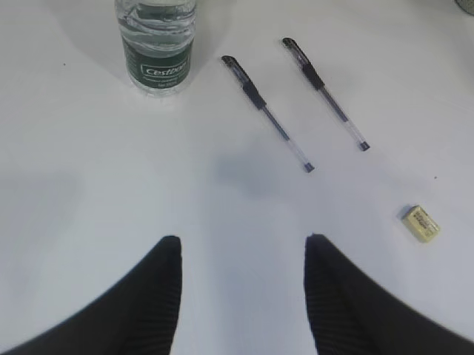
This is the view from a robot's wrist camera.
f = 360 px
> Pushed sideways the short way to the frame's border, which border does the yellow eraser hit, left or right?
right
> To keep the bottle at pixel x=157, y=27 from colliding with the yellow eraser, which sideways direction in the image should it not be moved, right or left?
right
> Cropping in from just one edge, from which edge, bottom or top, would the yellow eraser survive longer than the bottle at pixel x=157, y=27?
top
